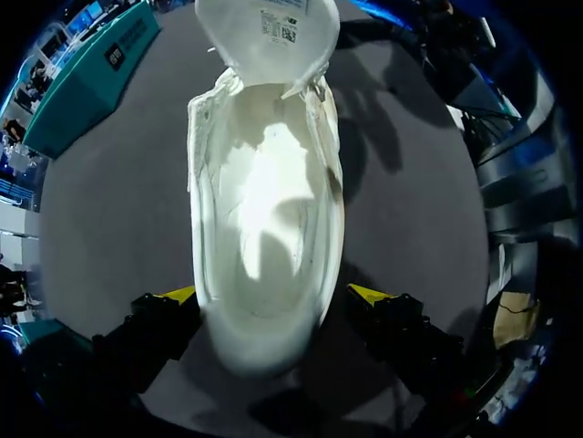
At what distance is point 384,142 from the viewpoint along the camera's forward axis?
0.193 metres

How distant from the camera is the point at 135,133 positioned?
0.193 metres

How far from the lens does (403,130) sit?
19.6 centimetres

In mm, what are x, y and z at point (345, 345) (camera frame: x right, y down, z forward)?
(62, 130, 160)

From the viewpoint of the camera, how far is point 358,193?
0.183 metres

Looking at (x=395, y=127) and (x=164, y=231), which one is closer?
(x=164, y=231)

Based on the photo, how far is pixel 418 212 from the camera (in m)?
0.181

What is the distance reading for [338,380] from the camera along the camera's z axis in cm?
15.3

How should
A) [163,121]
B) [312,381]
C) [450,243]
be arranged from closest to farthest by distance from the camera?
[312,381]
[450,243]
[163,121]

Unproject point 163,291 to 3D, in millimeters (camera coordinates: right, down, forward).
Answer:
(-131, 78, 166)

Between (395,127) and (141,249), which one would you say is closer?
(141,249)

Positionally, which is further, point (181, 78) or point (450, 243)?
point (181, 78)

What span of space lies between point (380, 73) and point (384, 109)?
0.089 meters

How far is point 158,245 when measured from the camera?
173 mm

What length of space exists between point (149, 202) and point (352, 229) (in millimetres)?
221

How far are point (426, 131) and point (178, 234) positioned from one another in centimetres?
34.0

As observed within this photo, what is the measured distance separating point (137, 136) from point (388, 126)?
33.7cm

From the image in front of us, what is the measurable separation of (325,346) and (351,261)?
3.59 inches

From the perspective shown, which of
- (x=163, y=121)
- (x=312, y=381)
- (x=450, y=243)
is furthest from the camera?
(x=163, y=121)

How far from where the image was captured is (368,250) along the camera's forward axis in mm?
174

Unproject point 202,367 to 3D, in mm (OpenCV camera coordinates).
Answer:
(-93, 166, 154)

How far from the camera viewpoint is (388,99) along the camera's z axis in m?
0.204

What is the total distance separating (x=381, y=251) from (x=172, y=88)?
1.155ft
